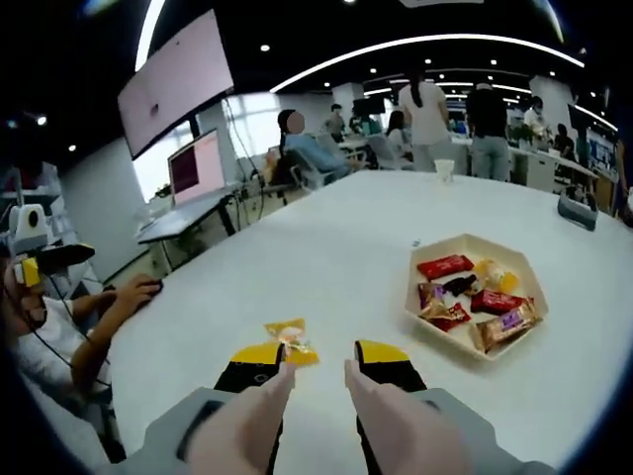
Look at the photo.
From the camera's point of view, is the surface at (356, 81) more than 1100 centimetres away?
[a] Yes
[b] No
b

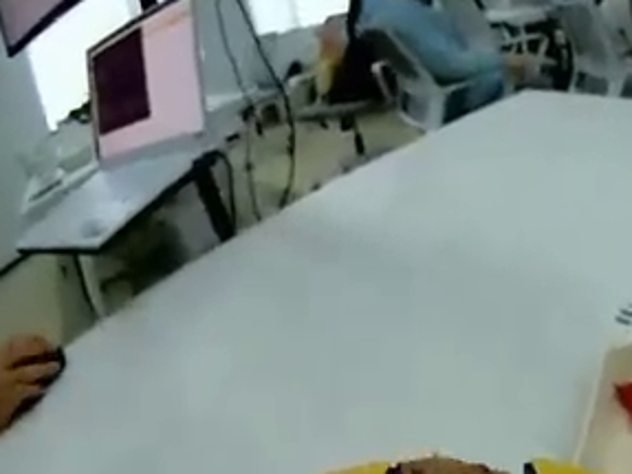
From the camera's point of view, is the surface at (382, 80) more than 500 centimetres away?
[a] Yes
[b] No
b

